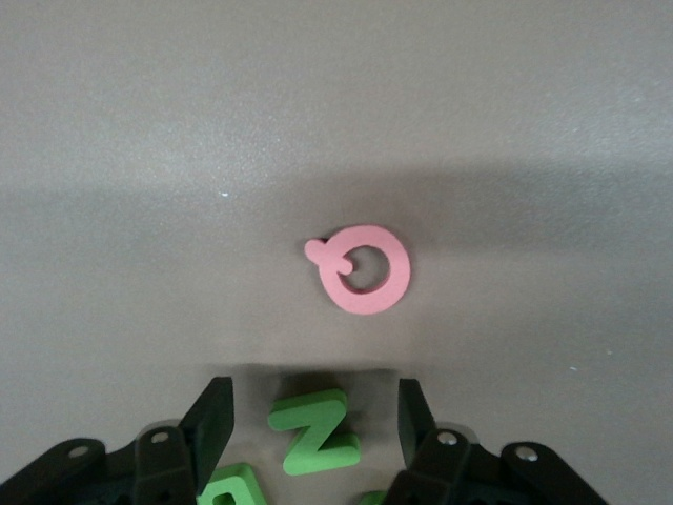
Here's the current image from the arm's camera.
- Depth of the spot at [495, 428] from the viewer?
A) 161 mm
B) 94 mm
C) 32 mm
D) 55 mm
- A) 161 mm
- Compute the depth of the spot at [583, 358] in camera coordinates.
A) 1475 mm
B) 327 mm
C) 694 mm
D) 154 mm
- D) 154 mm
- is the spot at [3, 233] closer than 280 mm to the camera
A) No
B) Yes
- B) Yes
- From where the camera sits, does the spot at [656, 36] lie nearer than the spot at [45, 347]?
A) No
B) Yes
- B) Yes
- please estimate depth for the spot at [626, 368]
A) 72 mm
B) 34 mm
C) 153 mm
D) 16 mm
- C) 153 mm
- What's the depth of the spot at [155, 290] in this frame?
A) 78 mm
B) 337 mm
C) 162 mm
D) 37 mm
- C) 162 mm
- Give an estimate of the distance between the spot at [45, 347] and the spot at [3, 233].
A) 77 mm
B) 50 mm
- B) 50 mm
